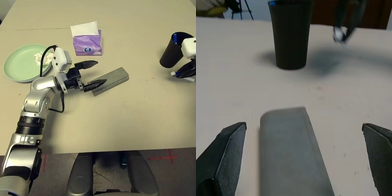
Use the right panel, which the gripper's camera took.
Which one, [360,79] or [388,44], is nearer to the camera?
[360,79]

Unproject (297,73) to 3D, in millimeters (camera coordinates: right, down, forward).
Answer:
(7, -43, 382)

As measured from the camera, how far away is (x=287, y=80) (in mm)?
362

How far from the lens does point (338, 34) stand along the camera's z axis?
0.322 m

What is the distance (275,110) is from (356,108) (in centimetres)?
12.0

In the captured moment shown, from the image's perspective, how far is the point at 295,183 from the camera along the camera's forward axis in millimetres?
160

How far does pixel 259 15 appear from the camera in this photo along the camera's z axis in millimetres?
2285

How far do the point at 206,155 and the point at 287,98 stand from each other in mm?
231

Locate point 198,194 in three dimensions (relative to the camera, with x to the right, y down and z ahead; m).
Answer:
(-0.033, 0.033, 0.067)

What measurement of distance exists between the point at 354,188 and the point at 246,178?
0.327 ft

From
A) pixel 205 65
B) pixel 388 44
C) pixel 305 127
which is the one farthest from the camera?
pixel 388 44

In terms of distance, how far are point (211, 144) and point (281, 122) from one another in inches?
5.26

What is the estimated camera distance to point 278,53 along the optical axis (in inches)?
15.15

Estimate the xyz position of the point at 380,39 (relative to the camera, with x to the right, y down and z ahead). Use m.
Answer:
(0.228, -0.155, 0.558)

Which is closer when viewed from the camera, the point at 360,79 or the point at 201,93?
the point at 201,93

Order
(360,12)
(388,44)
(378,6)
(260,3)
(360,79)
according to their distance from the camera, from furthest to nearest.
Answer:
(260,3) → (378,6) → (388,44) → (360,79) → (360,12)

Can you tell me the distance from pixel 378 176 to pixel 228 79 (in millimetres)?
315

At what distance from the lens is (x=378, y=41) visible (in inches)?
21.33

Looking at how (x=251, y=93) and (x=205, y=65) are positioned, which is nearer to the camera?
(x=251, y=93)

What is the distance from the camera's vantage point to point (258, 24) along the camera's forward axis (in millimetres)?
704

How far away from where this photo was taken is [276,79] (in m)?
0.366

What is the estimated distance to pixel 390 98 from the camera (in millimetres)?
313

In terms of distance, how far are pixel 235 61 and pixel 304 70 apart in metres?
0.149
